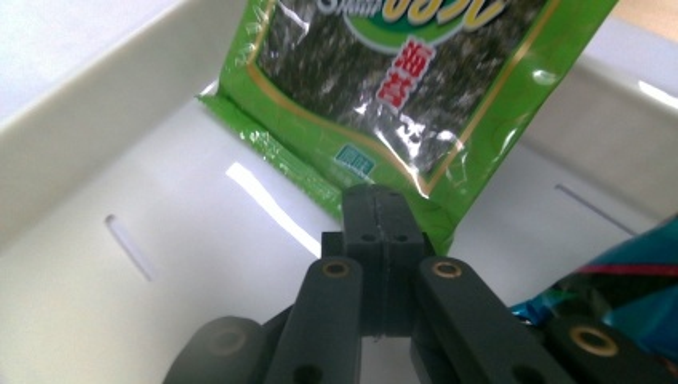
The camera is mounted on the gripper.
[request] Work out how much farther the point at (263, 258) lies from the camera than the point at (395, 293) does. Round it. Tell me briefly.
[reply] The point at (263, 258) sits 4 centimeters further back.
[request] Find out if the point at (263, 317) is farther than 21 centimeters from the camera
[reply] Nope
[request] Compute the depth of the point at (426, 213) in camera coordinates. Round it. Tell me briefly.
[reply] 9 centimeters.
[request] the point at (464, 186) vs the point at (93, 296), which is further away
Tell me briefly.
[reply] The farther one is the point at (93, 296).
